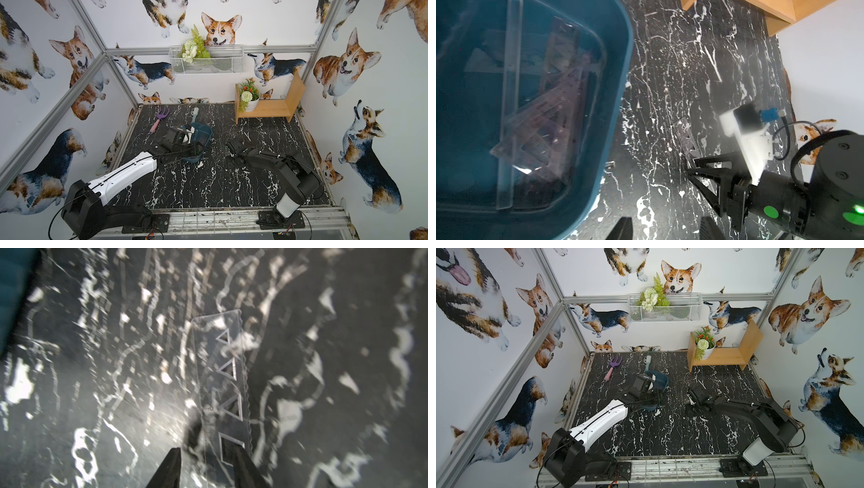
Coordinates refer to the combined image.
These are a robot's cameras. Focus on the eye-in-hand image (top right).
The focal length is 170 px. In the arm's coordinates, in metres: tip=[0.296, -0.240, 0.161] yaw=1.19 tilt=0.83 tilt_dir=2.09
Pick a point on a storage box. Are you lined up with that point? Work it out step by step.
Storage box: at (599, 165)
Spot straight below the gripper: (601, 187)
Gap right in the picture ≈ -0.019 m
Gap up in the picture ≈ 0.028 m
Picture right, in the arm's axes = (cos(yaw), sin(yaw)) = (cos(1.19), sin(1.19)) = (0.372, 0.928)
Picture up, in the arm's axes = (-sin(yaw), cos(yaw)) = (-0.928, 0.372)
Move = gap right × picture right + gap up × picture up = -0.019 × (0.372, 0.928) + 0.028 × (-0.928, 0.372) = (-0.033, -0.007) m
Goal = tip + move = (0.296, -0.240) + (-0.033, -0.007) = (0.263, -0.247) m
Length of the move = √((-0.033)² + (-0.007)²) = 0.034 m
Lined up (within 0.02 m)? 0.034 ≥ 0.02, so no
